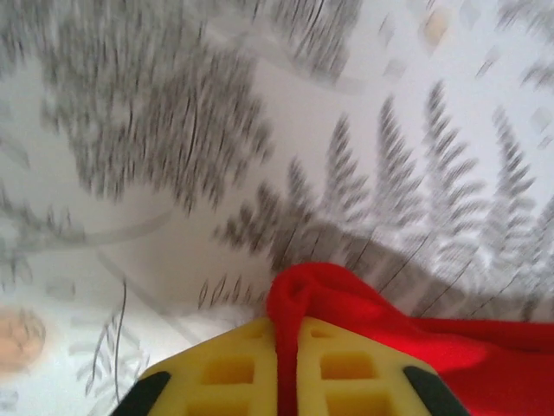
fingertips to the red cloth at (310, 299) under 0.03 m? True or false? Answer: true
